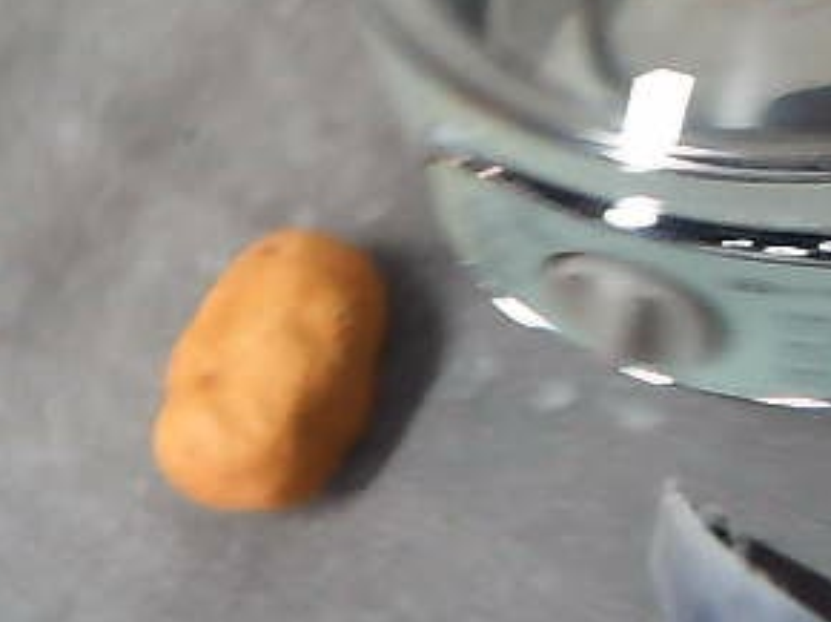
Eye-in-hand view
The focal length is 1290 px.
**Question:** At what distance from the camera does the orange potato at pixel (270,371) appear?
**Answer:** That's 0.368 m.

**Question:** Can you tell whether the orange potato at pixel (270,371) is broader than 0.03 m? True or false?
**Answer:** true

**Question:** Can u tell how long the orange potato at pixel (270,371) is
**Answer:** Somewhere around 0.087 m.

